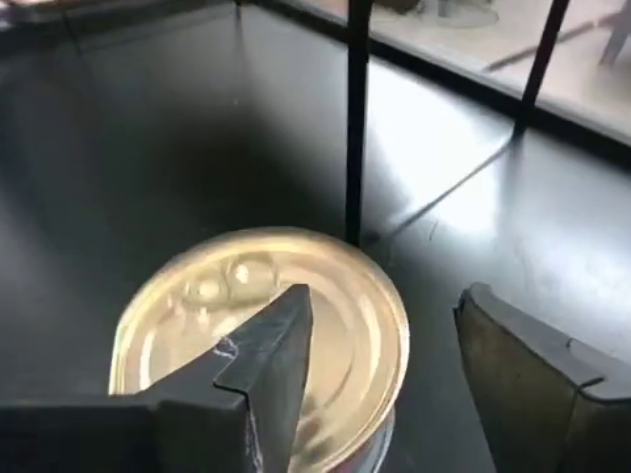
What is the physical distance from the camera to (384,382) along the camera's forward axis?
0.388 feet

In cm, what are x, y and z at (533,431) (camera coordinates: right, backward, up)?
(3.7, -6.9, -3.3)

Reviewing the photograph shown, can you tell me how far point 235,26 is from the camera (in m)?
0.538

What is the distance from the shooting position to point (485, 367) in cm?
8.6

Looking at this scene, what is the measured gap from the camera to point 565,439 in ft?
0.197

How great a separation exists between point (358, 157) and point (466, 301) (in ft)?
0.391

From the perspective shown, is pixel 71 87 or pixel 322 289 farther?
pixel 71 87

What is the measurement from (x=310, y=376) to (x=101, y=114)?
1.139ft

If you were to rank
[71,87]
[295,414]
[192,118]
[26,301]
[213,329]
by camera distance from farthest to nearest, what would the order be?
[71,87]
[192,118]
[26,301]
[213,329]
[295,414]

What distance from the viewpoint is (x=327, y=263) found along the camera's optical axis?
147mm

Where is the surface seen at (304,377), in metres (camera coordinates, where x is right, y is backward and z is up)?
(-0.002, -0.096, -0.031)

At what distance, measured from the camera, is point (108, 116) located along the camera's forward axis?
0.379 meters

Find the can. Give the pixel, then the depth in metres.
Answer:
(346, 337), 0.130 metres

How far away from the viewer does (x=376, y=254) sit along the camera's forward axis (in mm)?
256

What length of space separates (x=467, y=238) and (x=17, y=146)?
0.344 metres

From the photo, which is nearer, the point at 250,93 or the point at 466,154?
the point at 466,154

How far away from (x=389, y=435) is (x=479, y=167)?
0.215m

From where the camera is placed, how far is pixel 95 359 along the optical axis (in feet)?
0.699
